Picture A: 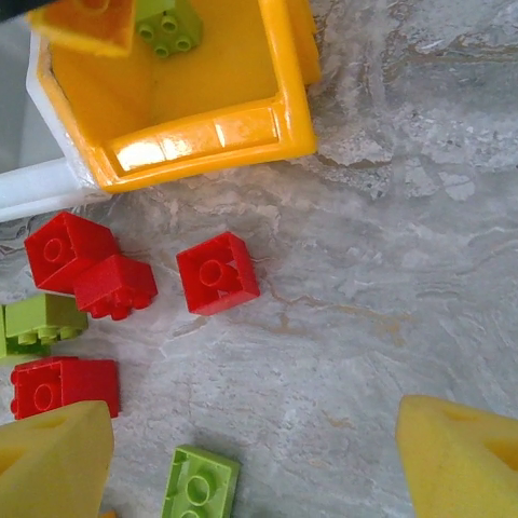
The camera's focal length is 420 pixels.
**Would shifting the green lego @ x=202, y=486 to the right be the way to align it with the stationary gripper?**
Yes

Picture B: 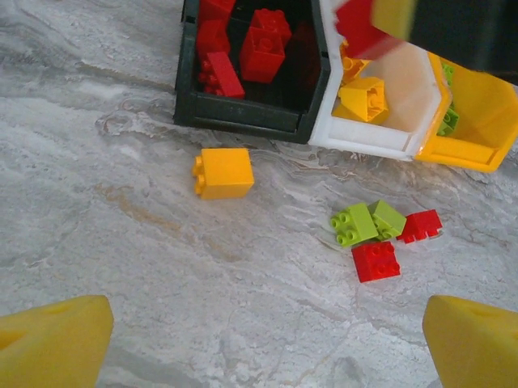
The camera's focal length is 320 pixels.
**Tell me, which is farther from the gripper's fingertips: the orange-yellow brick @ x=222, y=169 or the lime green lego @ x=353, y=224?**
The lime green lego

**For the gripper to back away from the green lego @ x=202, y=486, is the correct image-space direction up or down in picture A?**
Up

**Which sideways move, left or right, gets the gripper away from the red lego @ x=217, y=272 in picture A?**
Right

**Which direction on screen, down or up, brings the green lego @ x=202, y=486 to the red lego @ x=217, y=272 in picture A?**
Up

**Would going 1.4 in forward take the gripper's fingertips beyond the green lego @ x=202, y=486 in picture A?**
No

